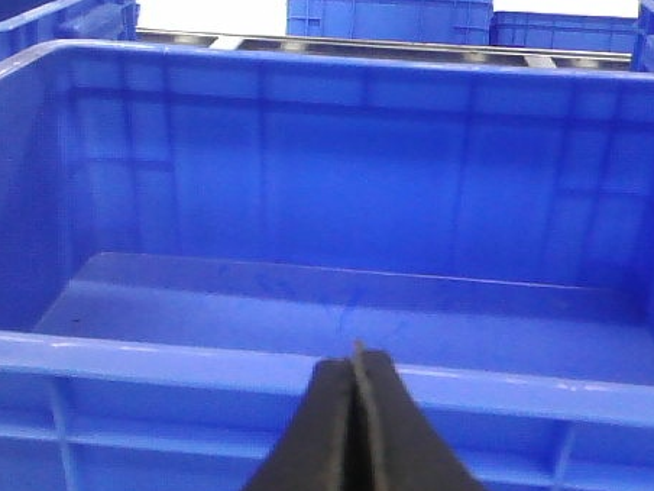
Q1. Pixel (637, 475) vs the empty blue box seen at (359, 301), which is nearer the lens?
A) the empty blue box seen at (359, 301)
B) pixel (637, 475)
A1. B

Q2. Which is closer to where the photo was taken from, pixel (99, 458) or pixel (615, 407)?
A) pixel (99, 458)
B) pixel (615, 407)
A2. B

Q3. By what amount is pixel (644, 6) deeper than pixel (146, 399)?
A) 19.4 inches
B) 40.4 inches
C) 9.3 inches
D) 84.0 inches
A3. A

